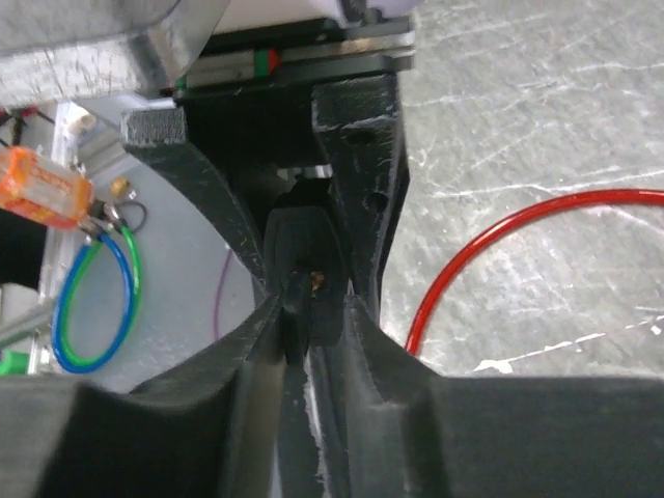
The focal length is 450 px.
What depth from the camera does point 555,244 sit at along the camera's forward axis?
43.5 centimetres

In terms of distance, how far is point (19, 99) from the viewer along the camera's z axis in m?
0.075

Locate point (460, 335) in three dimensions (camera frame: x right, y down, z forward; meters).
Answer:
(0.127, 0.085, 0.445)

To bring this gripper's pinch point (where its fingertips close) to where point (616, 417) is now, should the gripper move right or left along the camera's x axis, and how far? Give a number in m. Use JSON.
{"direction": "right", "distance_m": 0.026}

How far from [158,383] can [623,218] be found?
17.98 inches

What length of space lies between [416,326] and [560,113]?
0.909 feet

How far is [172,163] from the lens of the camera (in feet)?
0.430

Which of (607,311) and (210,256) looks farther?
(210,256)

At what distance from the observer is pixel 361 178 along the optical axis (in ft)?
0.446

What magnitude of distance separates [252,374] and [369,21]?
10.0 cm

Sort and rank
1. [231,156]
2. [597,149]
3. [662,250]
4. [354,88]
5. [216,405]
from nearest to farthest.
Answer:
1. [216,405]
2. [354,88]
3. [231,156]
4. [662,250]
5. [597,149]

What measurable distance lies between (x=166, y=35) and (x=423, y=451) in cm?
6.6

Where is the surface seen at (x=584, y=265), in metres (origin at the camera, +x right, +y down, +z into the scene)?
(0.235, 0.015, 0.416)

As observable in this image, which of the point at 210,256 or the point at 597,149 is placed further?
the point at 210,256

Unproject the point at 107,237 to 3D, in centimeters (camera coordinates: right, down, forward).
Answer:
(-36.2, -1.9, 72.2)

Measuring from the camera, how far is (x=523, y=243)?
17.71 inches

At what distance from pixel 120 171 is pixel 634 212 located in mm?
799

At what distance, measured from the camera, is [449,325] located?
1.485 feet

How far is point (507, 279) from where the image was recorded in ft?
1.454

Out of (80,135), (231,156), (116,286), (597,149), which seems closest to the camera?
(231,156)

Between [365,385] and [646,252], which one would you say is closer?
[365,385]

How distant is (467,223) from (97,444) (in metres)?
0.479

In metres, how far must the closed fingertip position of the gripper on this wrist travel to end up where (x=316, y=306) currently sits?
0.019

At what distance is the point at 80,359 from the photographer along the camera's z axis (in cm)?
68.2

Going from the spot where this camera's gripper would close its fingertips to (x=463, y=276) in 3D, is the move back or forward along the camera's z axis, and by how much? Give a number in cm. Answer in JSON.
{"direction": "forward", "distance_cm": 31.6}

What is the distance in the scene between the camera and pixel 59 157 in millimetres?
963

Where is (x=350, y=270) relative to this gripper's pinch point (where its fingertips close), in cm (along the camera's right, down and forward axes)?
(1.3, -1.0, 1.8)
